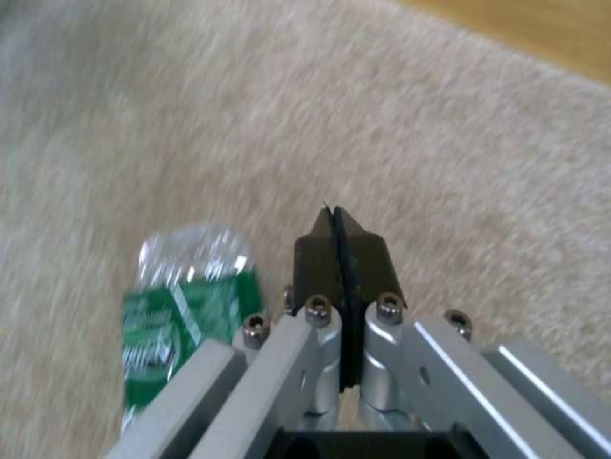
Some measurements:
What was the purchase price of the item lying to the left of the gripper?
The photo cannot show its price.
Is the camera more than 100 mm away from pixel x=421, y=140?
yep
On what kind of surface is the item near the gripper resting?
It is resting on a beige carpet.
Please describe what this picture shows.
A robotic gripper with silver arms and dark fingertips is held above a carpet, beside a green and clear plastic package.
What's the spatial distance between the point at x=184, y=299 and pixel x=107, y=233? A rough figure will do.
85 mm
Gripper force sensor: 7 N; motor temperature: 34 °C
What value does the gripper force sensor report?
It reports 7 N.
Does pixel x=107, y=233 or pixel x=228, y=104 sit farther from the camera?
pixel x=228, y=104
